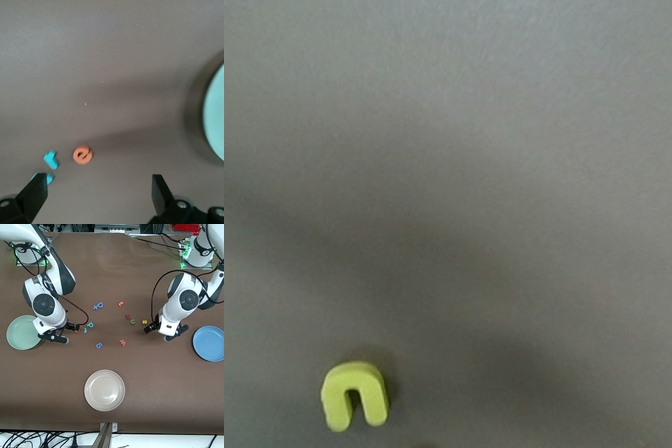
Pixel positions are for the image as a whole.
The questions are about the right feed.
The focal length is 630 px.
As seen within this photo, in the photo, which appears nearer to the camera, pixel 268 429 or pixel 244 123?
pixel 244 123

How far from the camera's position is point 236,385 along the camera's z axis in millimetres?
241

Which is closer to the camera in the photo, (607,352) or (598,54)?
(598,54)

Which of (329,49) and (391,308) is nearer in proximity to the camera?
(329,49)

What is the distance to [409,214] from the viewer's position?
0.745 ft

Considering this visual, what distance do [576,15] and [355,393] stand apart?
0.532 ft

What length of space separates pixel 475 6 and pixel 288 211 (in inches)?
3.77

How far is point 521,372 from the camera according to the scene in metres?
0.25

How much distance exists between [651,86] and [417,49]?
83mm

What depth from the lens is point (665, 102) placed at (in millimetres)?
220

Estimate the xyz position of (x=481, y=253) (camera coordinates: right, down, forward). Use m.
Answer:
(0.013, 0.011, 0.232)

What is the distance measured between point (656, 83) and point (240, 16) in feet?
0.47

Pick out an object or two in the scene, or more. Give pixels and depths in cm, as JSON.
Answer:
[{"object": "yellow arch", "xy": [355, 374], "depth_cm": 23.8}]

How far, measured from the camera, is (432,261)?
0.761 ft

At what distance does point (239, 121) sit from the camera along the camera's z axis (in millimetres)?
217

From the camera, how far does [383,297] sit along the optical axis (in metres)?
0.23

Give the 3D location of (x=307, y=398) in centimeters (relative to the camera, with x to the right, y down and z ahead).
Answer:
(-5.4, 6.8, 24.4)

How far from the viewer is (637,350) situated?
0.804 feet
